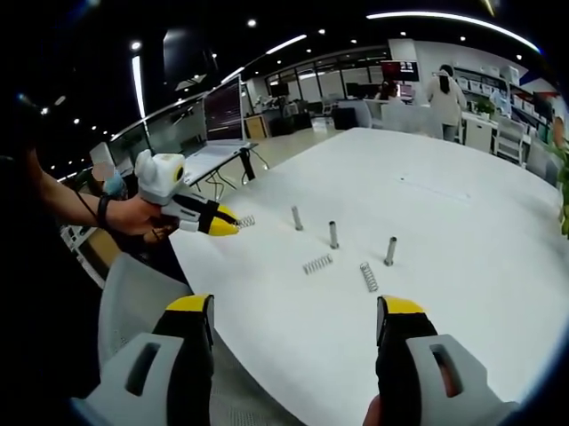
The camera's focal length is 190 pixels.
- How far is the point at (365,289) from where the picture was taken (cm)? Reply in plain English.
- Relative to the camera, the point at (365,289) sits at a depth of 26 centimetres.
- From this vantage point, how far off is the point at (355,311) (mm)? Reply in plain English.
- Relative to the camera, the point at (355,311) sits at a depth of 237 millimetres.
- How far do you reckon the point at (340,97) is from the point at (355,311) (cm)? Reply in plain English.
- Going straight from the point at (340,97) to the point at (355,311) covers 606 centimetres.
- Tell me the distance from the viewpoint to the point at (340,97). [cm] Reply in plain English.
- Looking through the camera, the point at (340,97) is about 475 centimetres away.
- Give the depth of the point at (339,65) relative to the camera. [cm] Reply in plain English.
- In camera coordinates, the point at (339,65) has a depth of 422 centimetres.
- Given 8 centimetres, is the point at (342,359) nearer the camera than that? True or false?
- false
